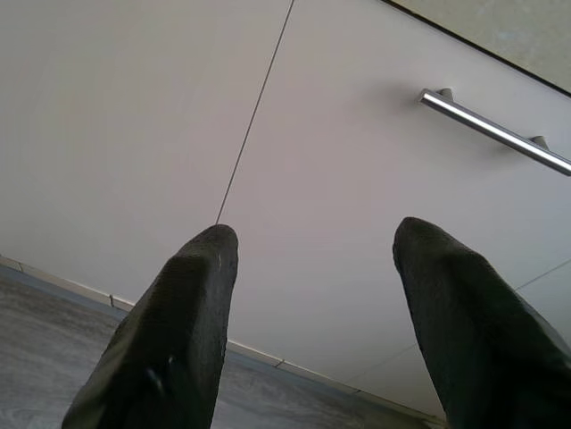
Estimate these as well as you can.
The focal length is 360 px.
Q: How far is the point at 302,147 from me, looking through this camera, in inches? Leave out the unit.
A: 14.8
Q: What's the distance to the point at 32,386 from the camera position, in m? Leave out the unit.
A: 0.671
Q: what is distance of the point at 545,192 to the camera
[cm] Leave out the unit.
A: 33.9
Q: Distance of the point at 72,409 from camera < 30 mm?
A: no
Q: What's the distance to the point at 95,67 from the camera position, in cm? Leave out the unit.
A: 35.8
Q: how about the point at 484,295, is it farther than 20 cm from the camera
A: no
